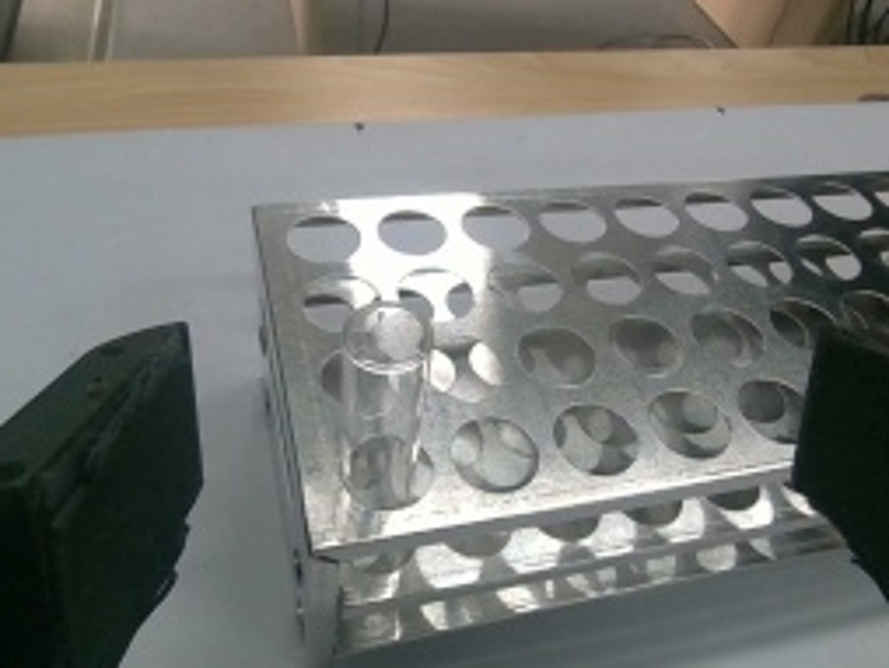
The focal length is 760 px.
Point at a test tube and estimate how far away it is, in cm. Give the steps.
Pixel: (390, 442)
Opposite edges: (344, 402), (421, 408)
Span in pixels = √((421 - 344)² + (408 - 402)²) = 77 px
Physical span ≈ 1.6 cm
Depth = focal length × physical span / span in pixels = 760 × 1.6 / 77 = 15.8 cm
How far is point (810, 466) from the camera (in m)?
0.097
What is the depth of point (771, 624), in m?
0.220
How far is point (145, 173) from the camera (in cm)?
32.4
